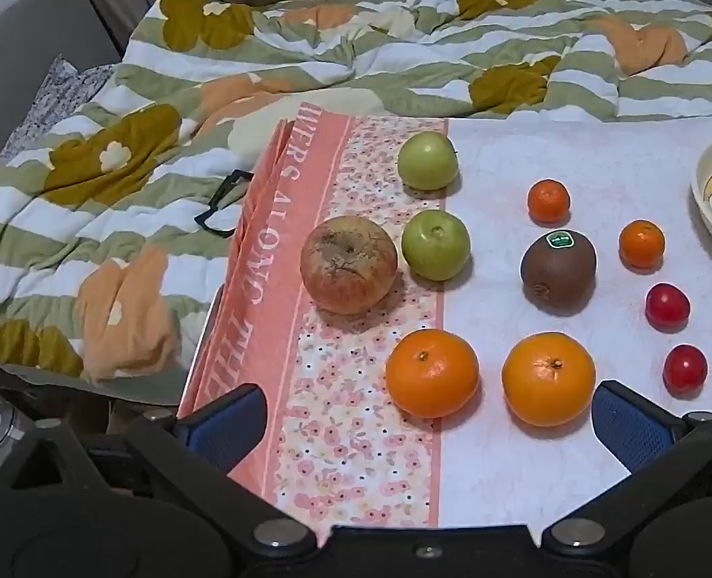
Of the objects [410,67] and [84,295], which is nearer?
[84,295]

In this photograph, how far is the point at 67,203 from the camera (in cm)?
87.6

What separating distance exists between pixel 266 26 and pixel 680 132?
944mm

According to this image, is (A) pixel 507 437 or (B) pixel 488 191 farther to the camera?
(B) pixel 488 191

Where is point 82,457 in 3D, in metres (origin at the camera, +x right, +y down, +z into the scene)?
(-0.050, 0.030, 0.078)

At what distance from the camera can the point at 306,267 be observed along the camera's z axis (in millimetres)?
362

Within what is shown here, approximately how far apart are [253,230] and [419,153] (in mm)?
165

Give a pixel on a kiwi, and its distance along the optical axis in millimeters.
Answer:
(558,270), 334 millimeters

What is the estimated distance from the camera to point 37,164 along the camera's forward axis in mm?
858

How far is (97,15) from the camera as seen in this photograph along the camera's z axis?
4.597 ft

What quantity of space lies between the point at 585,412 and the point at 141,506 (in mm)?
299

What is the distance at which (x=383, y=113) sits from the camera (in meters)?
0.87

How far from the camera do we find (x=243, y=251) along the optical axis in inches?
17.02

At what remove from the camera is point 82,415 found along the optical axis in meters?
0.97

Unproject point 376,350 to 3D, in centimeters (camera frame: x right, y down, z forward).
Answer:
(1.4, 4.5, 37.0)

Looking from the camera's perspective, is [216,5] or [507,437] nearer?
[507,437]

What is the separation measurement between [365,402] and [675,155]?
386mm

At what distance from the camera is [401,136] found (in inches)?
21.39
